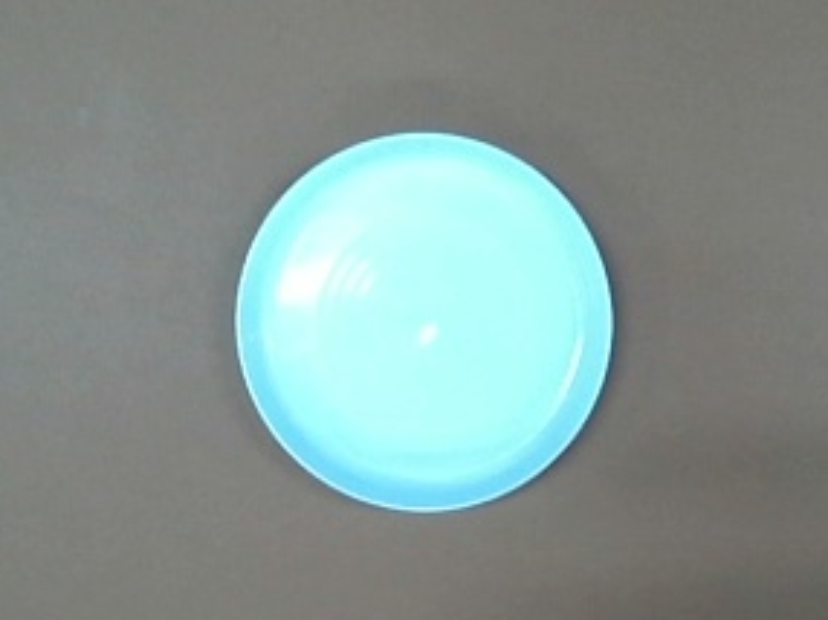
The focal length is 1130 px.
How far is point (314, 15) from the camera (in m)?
0.56
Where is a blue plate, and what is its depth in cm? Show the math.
Location: (427, 317)
Opposite edges: (425, 134), (425, 511)
Size in the image = 511 - 134 = 377 px
Physical size ≈ 18.7 cm
Depth = focal length * physical size / size in the image = 1130 * 18.7 / 377 = 56.1 cm
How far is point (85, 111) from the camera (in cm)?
55.6
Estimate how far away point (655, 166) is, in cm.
57.0
